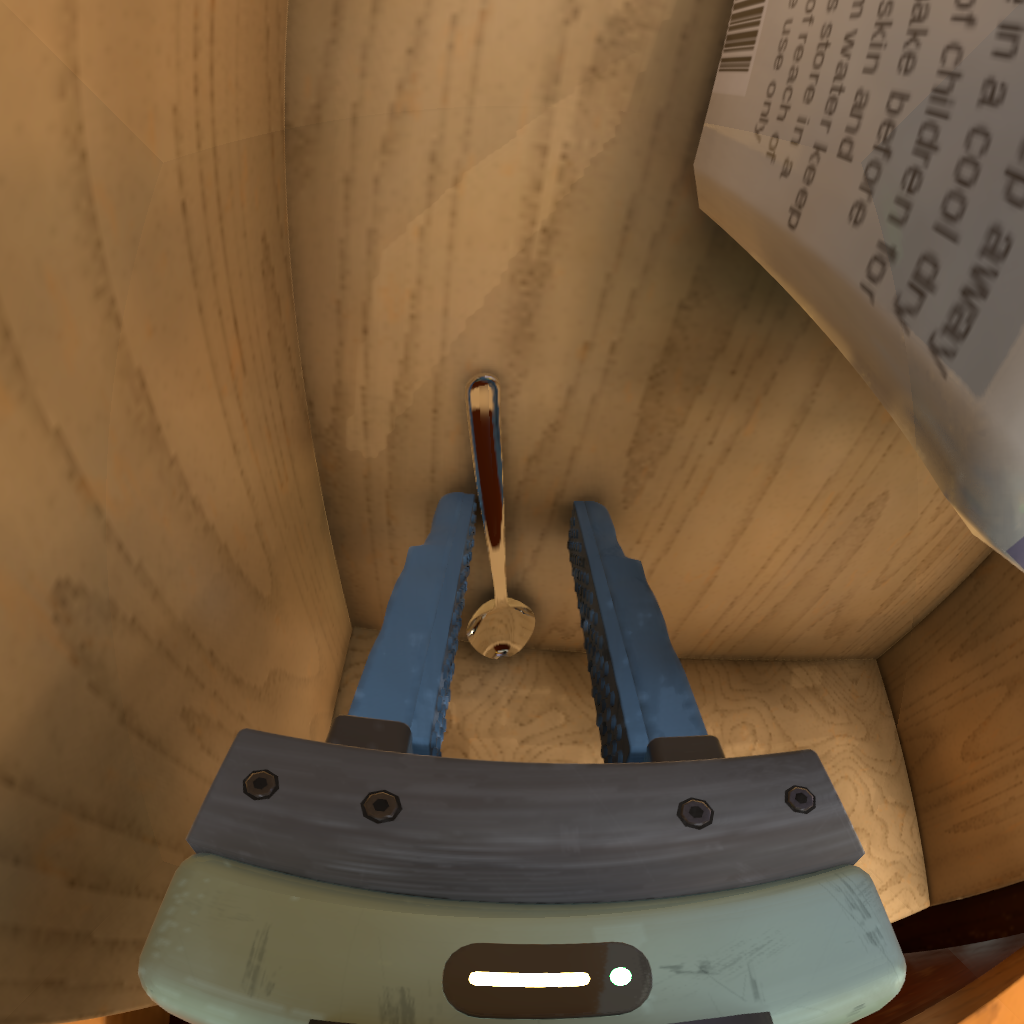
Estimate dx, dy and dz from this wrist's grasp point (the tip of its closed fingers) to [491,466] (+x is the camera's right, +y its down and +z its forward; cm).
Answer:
(-0.9, -1.6, -1.8)

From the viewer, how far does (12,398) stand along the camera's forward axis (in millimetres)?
37

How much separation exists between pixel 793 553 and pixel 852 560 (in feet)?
0.11

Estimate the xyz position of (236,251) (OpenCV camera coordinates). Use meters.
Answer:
(-0.053, -0.050, 0.081)

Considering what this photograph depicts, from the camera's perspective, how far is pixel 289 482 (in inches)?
5.26

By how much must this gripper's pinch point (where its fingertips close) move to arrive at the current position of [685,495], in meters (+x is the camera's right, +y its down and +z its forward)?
(0.053, -0.008, -0.007)

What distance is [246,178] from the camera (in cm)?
7.6

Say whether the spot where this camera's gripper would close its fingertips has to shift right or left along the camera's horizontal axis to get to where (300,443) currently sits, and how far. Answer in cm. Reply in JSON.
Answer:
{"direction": "left", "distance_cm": 6.4}

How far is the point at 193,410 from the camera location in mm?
79

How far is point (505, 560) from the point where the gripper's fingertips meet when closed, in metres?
0.03

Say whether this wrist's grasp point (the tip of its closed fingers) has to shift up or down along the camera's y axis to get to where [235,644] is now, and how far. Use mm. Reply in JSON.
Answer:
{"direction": "down", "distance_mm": 28}

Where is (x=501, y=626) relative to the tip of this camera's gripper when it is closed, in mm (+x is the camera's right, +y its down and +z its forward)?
(-8, 47, 52)

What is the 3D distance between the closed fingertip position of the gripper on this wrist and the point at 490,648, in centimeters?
8.1

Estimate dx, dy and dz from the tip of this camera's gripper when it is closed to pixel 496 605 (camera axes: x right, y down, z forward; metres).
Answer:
(-0.009, 0.031, 0.019)

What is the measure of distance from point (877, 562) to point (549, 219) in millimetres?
192

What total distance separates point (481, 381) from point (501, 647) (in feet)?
0.44

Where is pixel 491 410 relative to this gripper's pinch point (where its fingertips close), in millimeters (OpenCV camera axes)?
(-9, -30, -30)

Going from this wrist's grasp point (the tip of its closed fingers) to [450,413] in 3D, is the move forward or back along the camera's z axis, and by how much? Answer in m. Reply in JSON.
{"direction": "back", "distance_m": 0.026}

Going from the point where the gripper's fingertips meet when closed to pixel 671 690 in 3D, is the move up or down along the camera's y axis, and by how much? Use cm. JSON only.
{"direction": "down", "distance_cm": 2.9}

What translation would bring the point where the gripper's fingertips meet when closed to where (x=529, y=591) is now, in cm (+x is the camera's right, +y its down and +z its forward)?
(0.4, 2.9, 3.6)
